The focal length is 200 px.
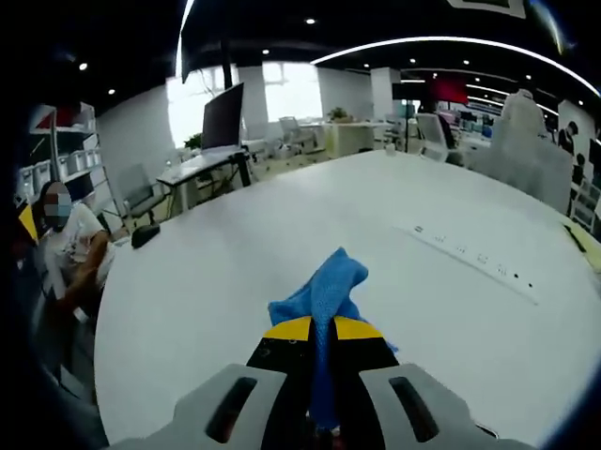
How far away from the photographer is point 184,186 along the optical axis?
154.1 cm

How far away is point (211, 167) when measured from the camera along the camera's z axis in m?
0.508

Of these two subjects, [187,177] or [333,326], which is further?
[187,177]

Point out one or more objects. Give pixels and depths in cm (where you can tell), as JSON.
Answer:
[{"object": "cloth", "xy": [322, 292], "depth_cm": 11.9}, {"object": "monitor", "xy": [223, 117], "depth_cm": 57.4}, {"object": "desk", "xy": [192, 169], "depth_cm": 49.7}, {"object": "big white table", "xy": [282, 281], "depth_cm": 24.8}, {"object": "office chair", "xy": [139, 195]}]

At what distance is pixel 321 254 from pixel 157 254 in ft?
1.143

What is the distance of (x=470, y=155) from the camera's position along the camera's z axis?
57.93 inches

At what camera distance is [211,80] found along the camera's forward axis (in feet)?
9.636

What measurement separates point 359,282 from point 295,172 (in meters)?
0.579

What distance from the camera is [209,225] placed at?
15.84 inches

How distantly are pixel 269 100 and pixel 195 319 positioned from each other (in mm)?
4995

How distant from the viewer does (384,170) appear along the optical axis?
0.608 metres

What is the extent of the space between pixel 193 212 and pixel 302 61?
18.154ft

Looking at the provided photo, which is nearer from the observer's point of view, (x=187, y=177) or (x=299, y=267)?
(x=299, y=267)

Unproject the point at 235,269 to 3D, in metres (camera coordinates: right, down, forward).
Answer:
(-0.116, 0.058, 0.274)

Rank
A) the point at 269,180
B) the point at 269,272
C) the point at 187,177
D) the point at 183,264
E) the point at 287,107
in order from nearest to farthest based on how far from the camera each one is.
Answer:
the point at 269,272 < the point at 183,264 < the point at 187,177 < the point at 269,180 < the point at 287,107

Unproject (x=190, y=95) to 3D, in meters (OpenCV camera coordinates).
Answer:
(-2.600, -2.860, 2.830)

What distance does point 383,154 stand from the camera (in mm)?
832

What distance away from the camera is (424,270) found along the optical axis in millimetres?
232
